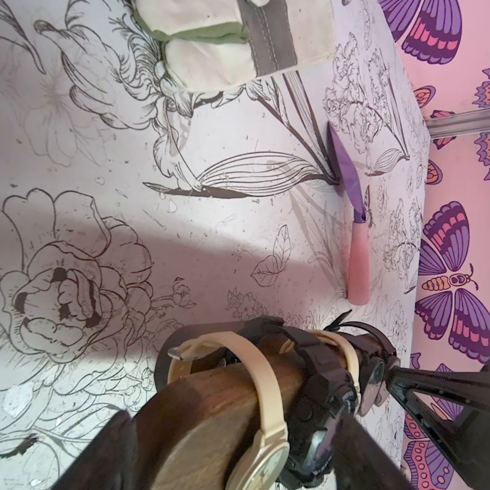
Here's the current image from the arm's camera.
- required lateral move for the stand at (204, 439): left
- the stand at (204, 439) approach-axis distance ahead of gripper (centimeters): 0.9
